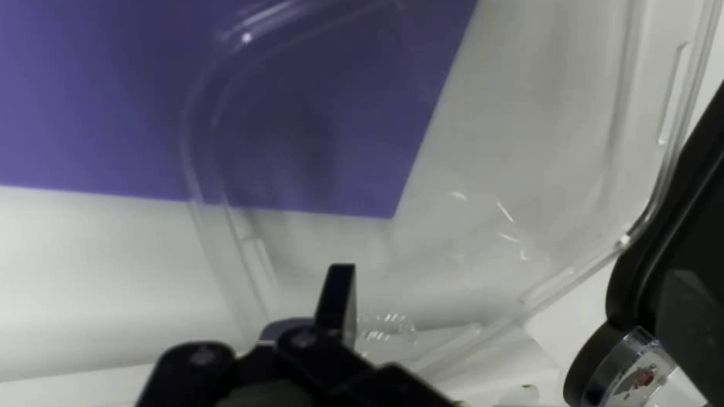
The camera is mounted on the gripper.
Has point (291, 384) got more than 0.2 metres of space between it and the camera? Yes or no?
no

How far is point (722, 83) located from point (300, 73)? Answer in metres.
0.234 metres

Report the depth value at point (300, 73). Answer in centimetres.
17.7 centimetres

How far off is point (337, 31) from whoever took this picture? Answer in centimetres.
17.6 centimetres

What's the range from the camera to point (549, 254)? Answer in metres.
0.285 metres

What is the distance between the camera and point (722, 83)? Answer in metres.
0.285 metres

